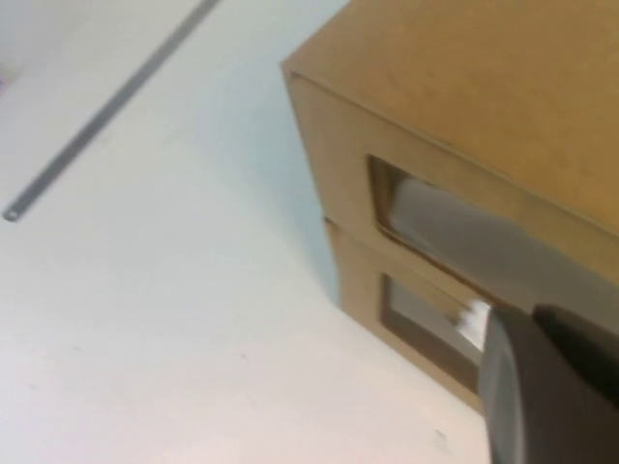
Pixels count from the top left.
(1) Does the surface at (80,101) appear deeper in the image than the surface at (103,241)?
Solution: Yes.
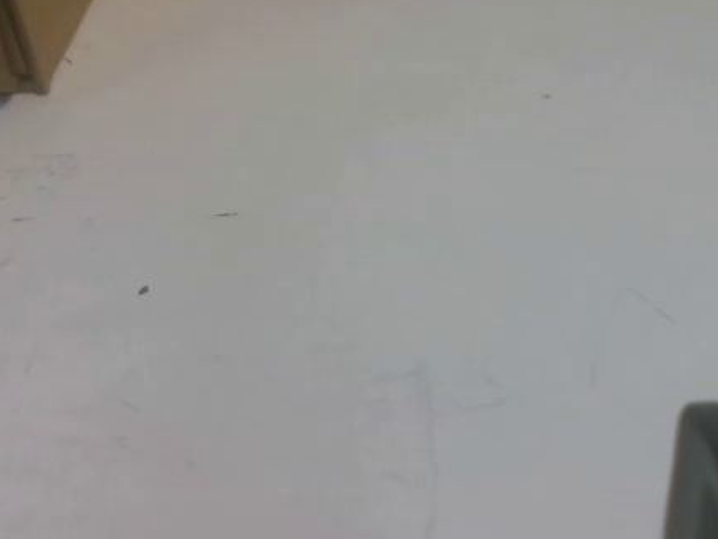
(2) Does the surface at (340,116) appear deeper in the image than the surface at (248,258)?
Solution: Yes.
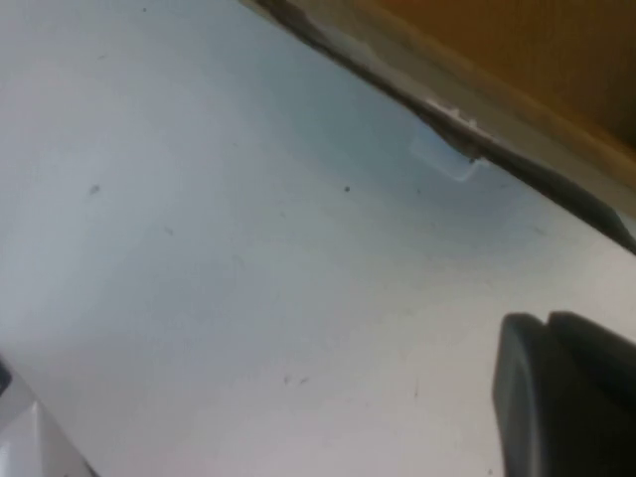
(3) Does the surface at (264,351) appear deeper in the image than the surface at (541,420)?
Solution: Yes.
